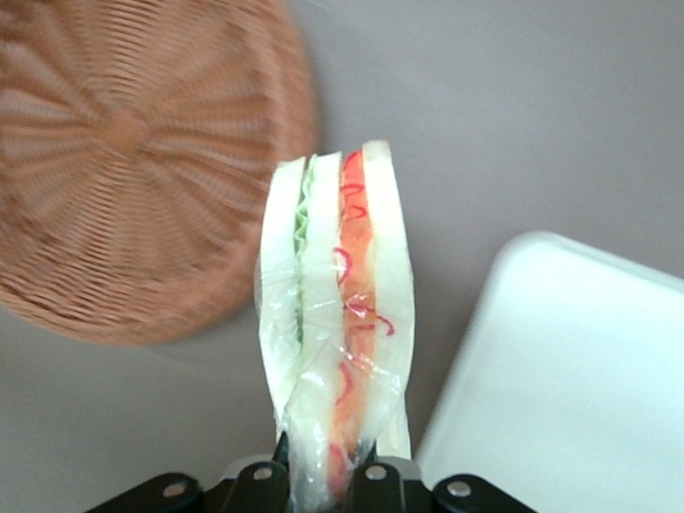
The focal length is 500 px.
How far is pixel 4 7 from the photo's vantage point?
0.368 meters

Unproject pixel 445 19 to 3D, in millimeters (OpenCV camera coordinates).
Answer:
(72, -162, 342)

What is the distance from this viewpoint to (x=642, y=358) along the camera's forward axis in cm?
35.2

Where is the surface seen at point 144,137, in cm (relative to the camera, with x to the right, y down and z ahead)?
(-14.4, -8.7, 37.7)

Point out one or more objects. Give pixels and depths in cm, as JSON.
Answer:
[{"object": "sandwich", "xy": [336, 307], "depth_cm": 14.9}, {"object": "cream tray", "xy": [625, 396], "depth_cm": 35.8}, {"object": "basket", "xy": [113, 139], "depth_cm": 38.2}]

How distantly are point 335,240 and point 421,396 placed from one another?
258 mm

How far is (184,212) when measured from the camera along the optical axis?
380 mm

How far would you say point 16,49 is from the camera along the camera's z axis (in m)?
0.381

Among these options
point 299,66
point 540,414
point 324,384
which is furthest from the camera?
point 540,414

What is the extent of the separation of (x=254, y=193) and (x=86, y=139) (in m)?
0.136

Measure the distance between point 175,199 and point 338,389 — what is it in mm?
283

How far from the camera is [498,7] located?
0.336 metres

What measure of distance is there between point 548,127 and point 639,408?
22.1cm

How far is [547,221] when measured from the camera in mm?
349

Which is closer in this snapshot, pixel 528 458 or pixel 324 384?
pixel 324 384

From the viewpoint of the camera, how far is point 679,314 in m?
0.343

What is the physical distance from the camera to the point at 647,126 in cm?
33.0

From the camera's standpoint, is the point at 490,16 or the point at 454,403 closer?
the point at 490,16
